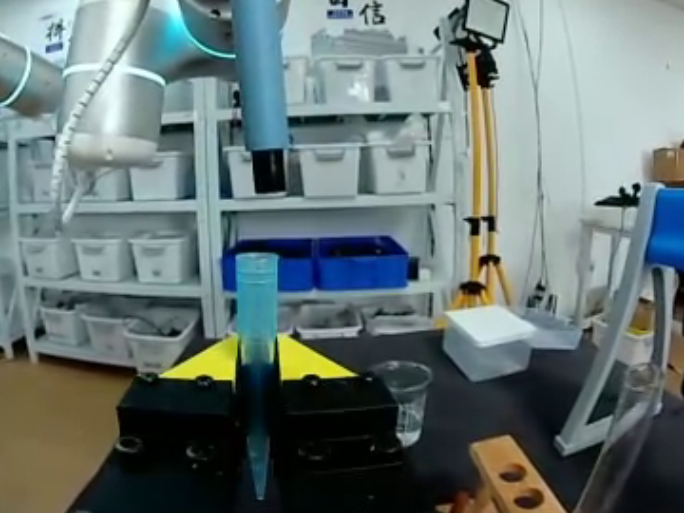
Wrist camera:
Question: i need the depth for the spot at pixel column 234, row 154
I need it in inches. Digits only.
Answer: 65.3

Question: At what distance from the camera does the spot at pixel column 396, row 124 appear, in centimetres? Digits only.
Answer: 204.9

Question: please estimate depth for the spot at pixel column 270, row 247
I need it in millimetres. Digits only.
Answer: 2199

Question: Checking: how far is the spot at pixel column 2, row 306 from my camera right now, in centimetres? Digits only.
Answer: 173.3

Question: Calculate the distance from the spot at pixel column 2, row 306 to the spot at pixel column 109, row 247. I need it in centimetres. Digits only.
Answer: 90.0

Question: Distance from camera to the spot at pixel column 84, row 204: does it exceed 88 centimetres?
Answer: Yep.

